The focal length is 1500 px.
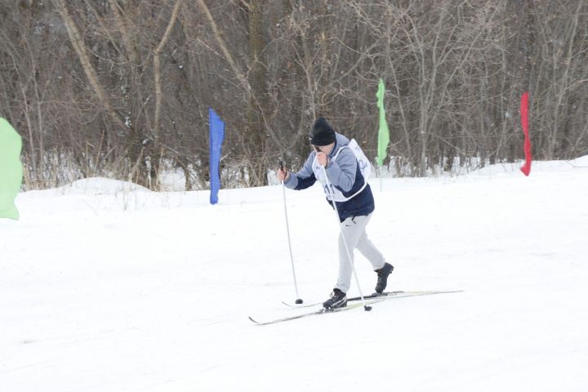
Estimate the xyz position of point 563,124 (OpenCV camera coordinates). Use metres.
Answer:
(7.73, -2.05, 43.00)

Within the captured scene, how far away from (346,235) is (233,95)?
2674 centimetres

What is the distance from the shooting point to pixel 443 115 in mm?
39375

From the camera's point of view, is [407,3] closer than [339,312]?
No

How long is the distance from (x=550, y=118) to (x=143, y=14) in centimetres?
1259

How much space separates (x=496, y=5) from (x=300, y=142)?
609 centimetres

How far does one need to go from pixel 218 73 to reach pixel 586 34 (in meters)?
10.3

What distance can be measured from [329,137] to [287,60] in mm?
25389

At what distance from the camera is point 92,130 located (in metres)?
40.3

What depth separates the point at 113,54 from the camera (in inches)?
1548

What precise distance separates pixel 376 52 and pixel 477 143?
12.8ft

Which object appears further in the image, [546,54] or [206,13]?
[546,54]

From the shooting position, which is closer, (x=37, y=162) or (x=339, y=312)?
(x=339, y=312)

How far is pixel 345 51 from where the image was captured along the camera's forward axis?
38344 mm

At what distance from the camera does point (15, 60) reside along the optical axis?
4116 centimetres

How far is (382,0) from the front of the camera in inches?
1366

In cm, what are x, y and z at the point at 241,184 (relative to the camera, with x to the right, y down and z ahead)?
(-115, -26, 3287)

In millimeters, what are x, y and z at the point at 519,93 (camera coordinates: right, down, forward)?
(6389, -2900, 42469)

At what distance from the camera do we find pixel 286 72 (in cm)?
3762

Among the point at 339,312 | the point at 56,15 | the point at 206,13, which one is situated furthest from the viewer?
the point at 56,15

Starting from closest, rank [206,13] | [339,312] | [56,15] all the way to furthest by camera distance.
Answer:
[339,312] → [206,13] → [56,15]

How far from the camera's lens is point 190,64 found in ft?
131

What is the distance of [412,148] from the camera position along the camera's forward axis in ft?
131
